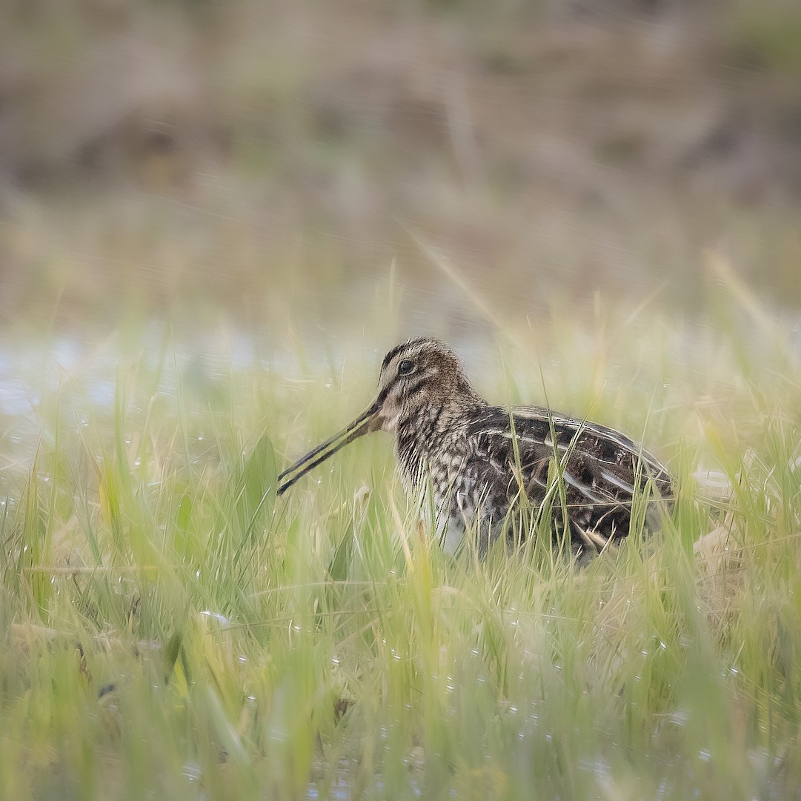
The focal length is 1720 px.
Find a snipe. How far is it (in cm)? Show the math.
Location: (499, 455)
Edge pixels: (362, 413), (659, 506)
Apparent size = √((659 - 362)² + (506 - 413)²) = 311 px
Real size ≈ 15.6 cm
Distance from the camera = focal length · real size / apparent size = 1720 · 15.6 / 311 = 86.3 cm
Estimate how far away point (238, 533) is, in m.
0.805
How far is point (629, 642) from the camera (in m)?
0.720
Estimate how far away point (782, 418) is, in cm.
85.9
